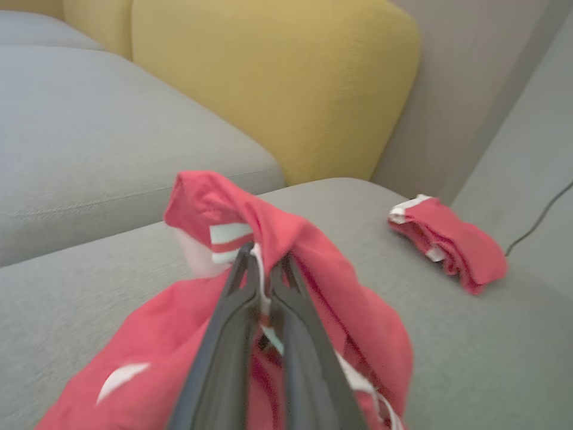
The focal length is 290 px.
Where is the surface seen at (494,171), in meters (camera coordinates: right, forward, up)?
(0.626, 0.921, 0.130)

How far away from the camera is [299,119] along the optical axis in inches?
26.50

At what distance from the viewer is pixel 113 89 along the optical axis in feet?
2.345

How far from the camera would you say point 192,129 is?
2.067 feet

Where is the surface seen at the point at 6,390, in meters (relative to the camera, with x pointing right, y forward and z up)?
(-0.174, 0.156, -0.110)

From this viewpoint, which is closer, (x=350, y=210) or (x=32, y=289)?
(x=32, y=289)

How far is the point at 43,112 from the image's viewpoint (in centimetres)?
52.9

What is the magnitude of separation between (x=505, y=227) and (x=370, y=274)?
32.18 inches

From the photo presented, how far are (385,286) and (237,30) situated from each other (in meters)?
0.740

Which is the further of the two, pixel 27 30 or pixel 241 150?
pixel 27 30

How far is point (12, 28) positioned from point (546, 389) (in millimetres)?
1963

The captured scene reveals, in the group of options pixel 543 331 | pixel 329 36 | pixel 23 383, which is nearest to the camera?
pixel 23 383

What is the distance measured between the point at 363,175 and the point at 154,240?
67.4cm

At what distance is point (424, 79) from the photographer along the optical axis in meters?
0.764

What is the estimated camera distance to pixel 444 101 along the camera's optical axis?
749mm

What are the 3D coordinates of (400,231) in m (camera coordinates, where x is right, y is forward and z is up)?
(0.155, 0.411, -0.023)

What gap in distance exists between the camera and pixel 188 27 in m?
0.908

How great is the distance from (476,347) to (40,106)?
2.659ft

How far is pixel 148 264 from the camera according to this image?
0.902ft

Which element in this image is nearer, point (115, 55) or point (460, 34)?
point (460, 34)

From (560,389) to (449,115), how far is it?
636mm

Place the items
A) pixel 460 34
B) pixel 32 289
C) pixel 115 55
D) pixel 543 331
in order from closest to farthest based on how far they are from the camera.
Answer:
1. pixel 32 289
2. pixel 543 331
3. pixel 460 34
4. pixel 115 55

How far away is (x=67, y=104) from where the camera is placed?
580mm
